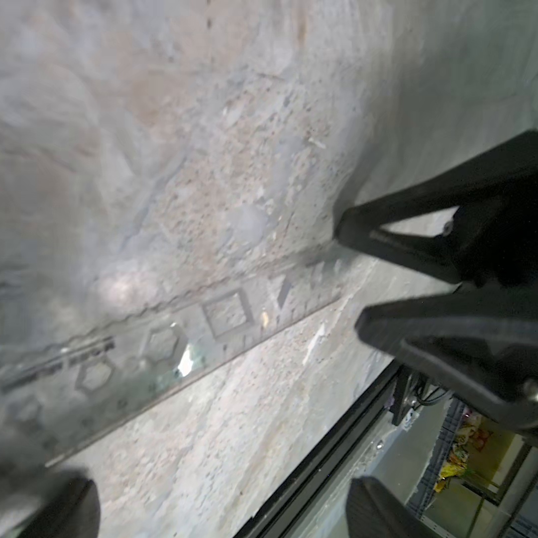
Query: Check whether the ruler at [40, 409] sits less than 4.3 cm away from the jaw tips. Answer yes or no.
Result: No
